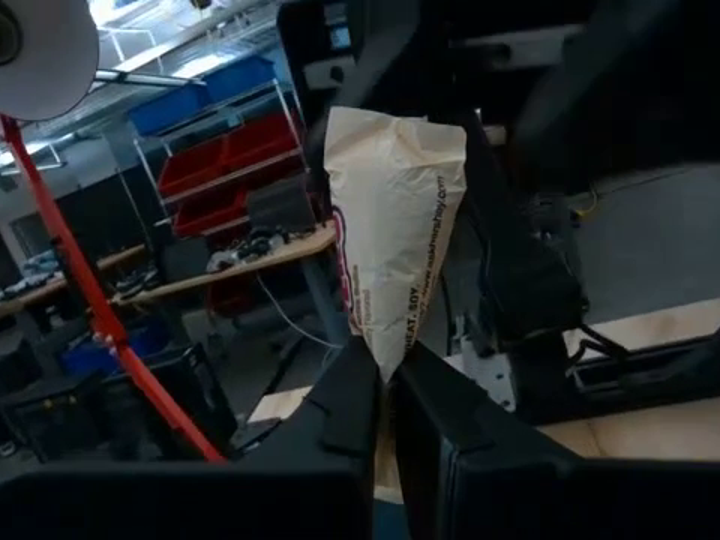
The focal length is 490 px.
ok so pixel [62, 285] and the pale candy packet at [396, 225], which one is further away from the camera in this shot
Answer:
pixel [62, 285]
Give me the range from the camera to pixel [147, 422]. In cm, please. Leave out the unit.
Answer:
227
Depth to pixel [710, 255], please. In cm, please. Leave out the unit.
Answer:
259
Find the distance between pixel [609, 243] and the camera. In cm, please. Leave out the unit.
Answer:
320
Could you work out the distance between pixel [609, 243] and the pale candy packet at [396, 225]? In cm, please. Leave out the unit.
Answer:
350
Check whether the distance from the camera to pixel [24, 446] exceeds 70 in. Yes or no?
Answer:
Yes.
